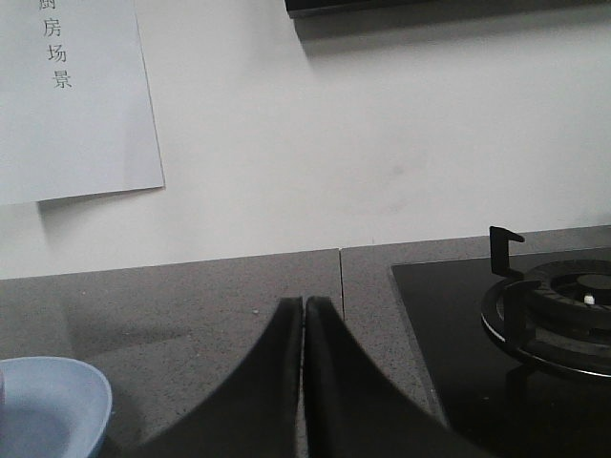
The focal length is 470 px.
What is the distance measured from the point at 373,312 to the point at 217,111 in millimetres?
348

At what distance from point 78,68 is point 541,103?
0.607 m

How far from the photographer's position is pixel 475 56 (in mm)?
619

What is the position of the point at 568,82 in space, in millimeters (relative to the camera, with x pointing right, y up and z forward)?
(347, 171, 624)

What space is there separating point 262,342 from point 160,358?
37.2cm

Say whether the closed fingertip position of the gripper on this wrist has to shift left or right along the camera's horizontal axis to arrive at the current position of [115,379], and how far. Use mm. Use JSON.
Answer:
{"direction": "left", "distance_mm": 158}

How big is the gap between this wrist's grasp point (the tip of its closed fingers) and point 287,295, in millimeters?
415

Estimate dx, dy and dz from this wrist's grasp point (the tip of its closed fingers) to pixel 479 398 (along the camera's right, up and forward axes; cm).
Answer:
(11.9, -9.5, 20.1)

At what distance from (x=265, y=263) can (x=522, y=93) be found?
1.338 feet

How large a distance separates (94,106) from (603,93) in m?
0.669

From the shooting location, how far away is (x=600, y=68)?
24.35 inches

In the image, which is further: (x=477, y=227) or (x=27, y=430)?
(x=477, y=227)

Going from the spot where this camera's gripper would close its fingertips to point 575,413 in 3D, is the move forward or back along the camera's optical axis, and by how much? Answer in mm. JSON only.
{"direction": "forward", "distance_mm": 177}

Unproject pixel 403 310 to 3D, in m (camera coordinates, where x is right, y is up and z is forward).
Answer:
(0.098, -0.096, 0.465)

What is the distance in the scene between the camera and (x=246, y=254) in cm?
69.0

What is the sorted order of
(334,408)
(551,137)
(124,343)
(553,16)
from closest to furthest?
(334,408) < (124,343) < (553,16) < (551,137)

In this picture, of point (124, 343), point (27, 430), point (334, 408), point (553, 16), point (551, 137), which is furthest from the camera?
point (551, 137)

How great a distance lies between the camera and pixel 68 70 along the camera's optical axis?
0.617m

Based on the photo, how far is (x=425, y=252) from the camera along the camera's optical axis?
620 mm

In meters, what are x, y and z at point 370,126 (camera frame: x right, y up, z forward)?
(0.092, 0.118, 0.643)

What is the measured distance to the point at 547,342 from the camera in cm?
36.4

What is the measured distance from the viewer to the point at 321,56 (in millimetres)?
623

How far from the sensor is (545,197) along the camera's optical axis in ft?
2.186

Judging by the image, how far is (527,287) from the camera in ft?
1.322

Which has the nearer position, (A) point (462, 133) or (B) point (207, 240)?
(A) point (462, 133)

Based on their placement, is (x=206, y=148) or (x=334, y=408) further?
(x=206, y=148)

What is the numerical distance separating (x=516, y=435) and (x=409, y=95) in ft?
1.484
